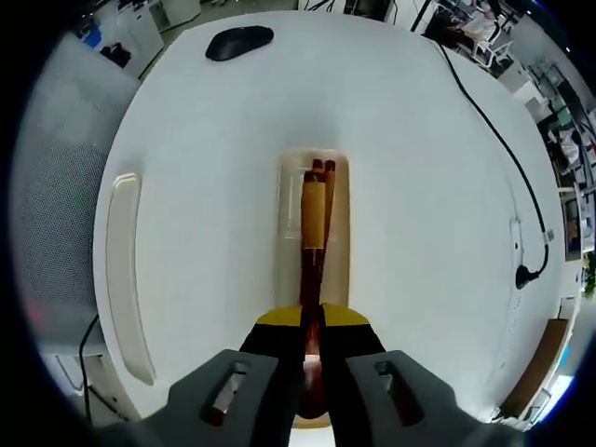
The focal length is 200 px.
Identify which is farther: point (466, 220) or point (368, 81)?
point (368, 81)

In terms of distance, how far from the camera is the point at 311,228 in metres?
0.12

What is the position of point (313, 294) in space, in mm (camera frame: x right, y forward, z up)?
(4, 113, -47)

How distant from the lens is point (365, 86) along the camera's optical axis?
18.9cm

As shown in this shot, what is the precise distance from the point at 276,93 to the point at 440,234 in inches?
8.69

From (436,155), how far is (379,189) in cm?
9.3

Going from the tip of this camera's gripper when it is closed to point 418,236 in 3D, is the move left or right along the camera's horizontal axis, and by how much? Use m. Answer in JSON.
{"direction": "right", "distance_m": 0.089}

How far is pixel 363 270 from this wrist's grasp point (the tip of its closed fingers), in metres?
0.04

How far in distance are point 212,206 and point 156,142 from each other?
11.7 cm

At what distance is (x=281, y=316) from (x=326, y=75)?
0.24 meters

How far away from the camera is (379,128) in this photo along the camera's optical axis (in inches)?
6.97

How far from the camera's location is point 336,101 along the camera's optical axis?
0.592ft

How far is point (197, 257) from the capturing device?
14.3 cm

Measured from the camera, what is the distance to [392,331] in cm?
14.0

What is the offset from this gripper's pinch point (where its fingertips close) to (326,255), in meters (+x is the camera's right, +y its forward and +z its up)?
(0.002, 0.007, 0.029)

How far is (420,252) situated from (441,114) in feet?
0.64

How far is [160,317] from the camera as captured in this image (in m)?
0.13

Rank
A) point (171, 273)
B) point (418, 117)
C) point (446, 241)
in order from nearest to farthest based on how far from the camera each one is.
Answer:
point (171, 273) → point (446, 241) → point (418, 117)

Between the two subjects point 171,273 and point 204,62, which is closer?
point 171,273

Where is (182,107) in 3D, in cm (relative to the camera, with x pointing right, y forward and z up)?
(-14.7, 17.1, 12.9)

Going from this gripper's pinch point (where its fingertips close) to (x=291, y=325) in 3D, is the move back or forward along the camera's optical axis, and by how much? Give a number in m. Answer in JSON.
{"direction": "back", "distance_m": 0.046}

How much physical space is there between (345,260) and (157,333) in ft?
0.63

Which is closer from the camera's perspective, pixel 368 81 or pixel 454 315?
pixel 454 315

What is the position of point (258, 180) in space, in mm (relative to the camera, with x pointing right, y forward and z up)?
(-41, 158, 31)

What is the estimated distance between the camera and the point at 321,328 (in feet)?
0.26

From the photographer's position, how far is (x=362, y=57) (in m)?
0.20

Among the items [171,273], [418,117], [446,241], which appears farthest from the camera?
[418,117]
